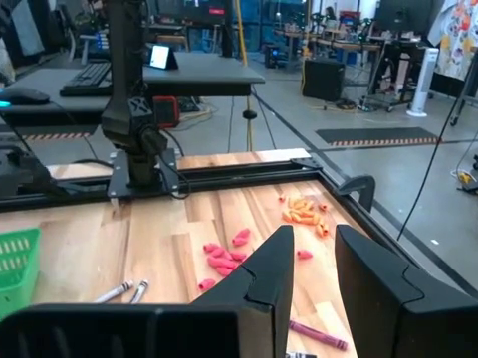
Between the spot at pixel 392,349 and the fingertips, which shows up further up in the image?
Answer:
the fingertips
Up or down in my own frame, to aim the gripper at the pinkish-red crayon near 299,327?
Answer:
down
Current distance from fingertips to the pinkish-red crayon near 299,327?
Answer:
12.4 inches
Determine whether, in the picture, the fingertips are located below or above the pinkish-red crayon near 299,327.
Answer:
above
